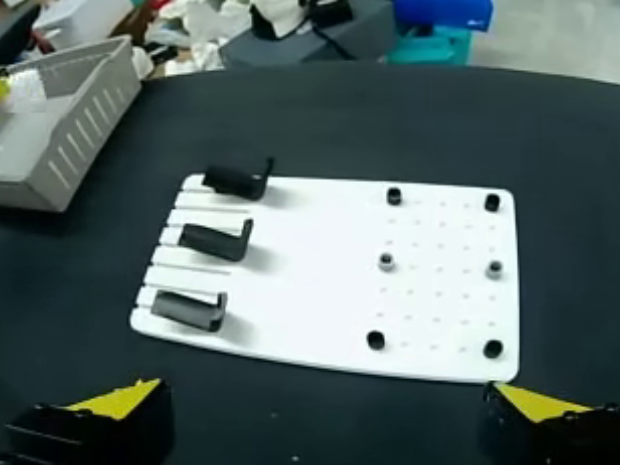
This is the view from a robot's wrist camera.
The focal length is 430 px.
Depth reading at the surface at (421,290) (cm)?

29.6 centimeters

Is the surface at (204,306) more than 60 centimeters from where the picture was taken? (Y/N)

N

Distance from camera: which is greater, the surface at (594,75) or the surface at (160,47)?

the surface at (594,75)

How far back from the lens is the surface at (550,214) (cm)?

31.4 centimeters

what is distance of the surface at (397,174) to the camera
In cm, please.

36.6 centimeters

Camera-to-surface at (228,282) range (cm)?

33.1 centimeters

